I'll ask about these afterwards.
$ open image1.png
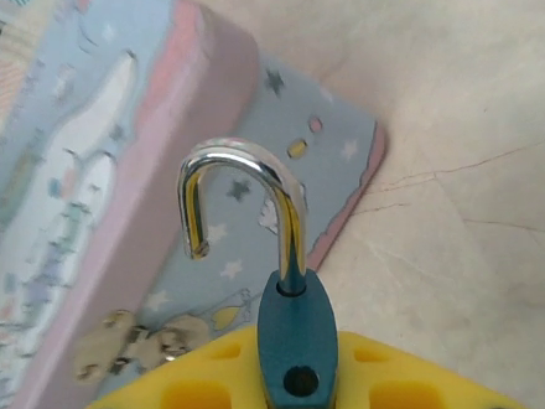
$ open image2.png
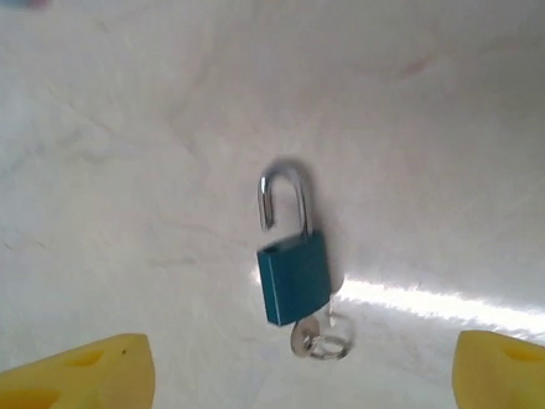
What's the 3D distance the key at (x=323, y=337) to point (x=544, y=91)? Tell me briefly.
Somewhere around 0.109 m.

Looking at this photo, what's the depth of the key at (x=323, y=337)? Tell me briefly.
It's about 0.179 m away.

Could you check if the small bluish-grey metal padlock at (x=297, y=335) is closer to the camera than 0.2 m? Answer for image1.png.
Yep.

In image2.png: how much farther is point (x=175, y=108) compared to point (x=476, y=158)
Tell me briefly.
Point (x=175, y=108) is farther by 0.049 m.

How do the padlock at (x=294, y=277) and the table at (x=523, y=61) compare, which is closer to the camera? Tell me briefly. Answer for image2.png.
Going with the table.

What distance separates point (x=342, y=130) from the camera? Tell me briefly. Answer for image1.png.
0.146 m, roughly.

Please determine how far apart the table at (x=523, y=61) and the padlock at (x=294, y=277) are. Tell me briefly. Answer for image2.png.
Around 0.093 m, point to point.

